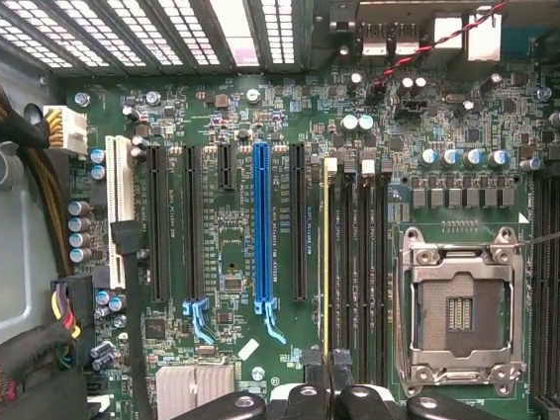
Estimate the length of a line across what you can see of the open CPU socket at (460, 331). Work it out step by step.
Real span ≈ 8.4 cm
Edge pixels: (460, 244), (460, 383)
Span in pixels = 383 − 244 = 139 px
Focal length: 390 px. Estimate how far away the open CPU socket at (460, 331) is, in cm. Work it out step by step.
Depth = focal length × real span / span in pixels = 390 × 8.4 / 139 = 23.6 cm
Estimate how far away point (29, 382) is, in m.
0.184
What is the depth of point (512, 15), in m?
0.203
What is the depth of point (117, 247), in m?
0.213
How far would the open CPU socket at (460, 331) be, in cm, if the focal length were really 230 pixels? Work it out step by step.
Depth = focal length × real span / span in pixels = 230 × 8.4 / 139 = 13.9 cm
